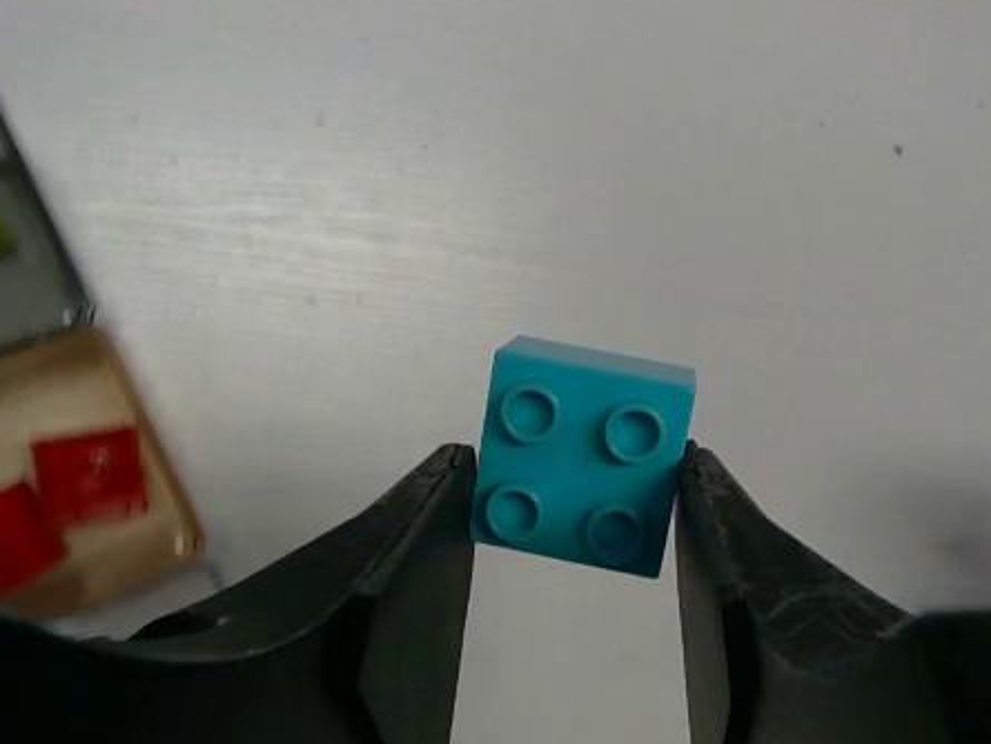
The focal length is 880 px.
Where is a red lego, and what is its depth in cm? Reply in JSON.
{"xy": [92, 480], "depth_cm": 30.0}
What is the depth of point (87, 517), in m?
0.302
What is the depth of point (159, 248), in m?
0.329
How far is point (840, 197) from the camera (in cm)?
47.0
